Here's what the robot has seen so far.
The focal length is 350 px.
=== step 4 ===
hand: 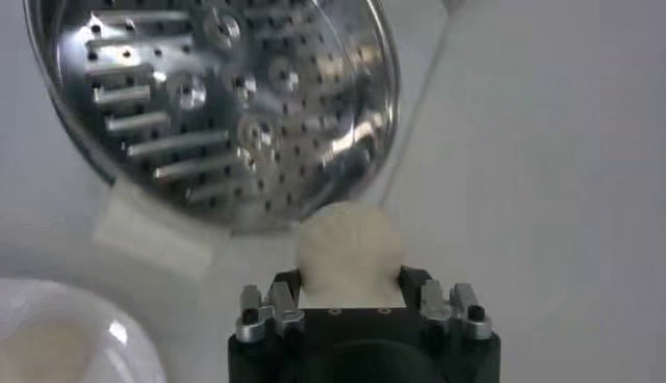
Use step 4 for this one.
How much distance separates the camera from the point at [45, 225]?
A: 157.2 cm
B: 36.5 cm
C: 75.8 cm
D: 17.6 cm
B
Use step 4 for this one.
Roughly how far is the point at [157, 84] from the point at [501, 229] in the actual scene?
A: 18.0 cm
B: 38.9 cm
B
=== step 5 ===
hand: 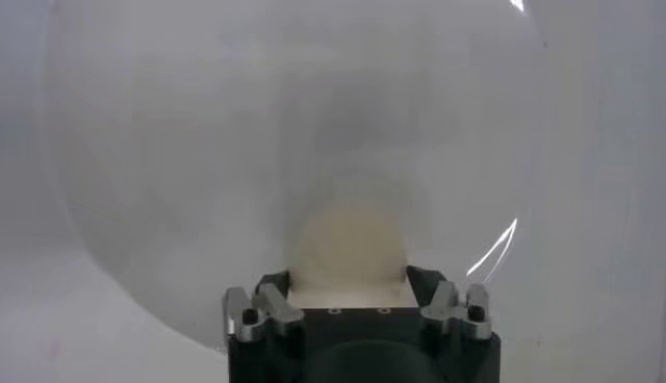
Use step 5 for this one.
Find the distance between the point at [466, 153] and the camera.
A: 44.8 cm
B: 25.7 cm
B
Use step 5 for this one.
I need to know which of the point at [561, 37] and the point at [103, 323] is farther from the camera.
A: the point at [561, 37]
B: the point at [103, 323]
A
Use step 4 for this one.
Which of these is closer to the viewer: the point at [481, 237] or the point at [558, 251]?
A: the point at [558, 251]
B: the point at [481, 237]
A
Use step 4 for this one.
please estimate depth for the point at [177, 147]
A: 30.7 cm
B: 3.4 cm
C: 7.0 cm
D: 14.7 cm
A
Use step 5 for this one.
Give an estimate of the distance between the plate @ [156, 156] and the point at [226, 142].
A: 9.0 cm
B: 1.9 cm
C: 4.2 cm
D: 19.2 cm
C
